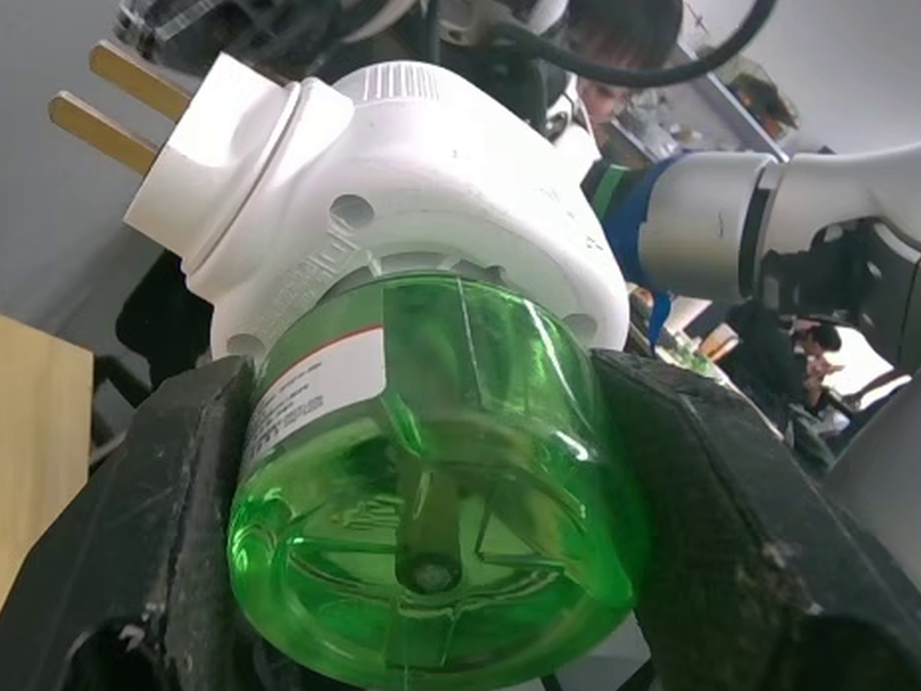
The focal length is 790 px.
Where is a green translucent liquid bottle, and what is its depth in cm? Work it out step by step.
Position in the image: (439, 537)
Edge pixels: (246, 447), (644, 529)
Span in the image = √((644 - 246)² + (529 - 447)²) = 406 px
Real span ≈ 4.1 cm
Depth = focal length · real span / span in the image = 790 · 4.1 / 406 = 8.0 cm
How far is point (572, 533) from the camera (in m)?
0.08
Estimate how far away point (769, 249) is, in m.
0.29
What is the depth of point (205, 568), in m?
0.07
